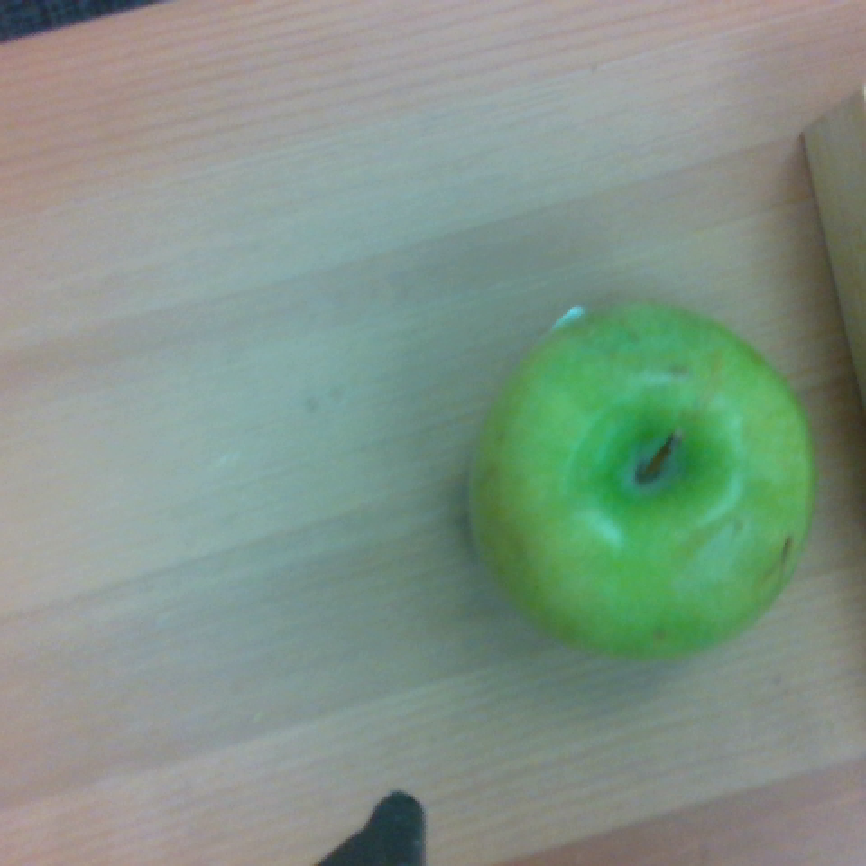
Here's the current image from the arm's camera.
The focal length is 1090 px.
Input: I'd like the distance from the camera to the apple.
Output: ~20.0 cm
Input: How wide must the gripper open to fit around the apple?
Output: ~6.3 cm
